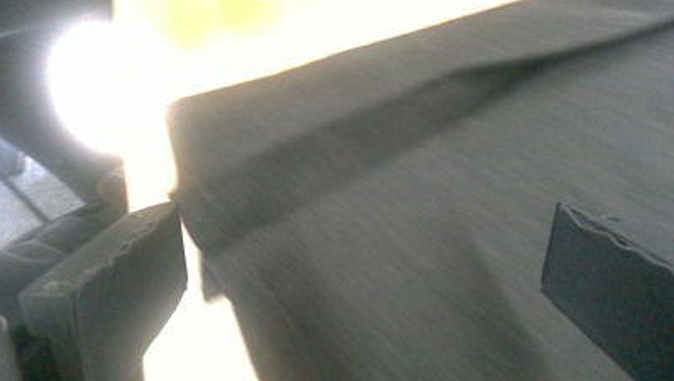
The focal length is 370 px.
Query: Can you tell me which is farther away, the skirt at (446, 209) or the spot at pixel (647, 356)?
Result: skirt at (446, 209)
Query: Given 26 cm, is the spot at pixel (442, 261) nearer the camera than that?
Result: yep
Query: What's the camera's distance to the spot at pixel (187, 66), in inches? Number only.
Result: 7.8
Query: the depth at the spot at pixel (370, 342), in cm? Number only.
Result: 12.4
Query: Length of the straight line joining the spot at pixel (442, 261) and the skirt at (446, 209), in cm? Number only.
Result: 2.1
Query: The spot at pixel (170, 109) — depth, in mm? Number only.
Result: 177
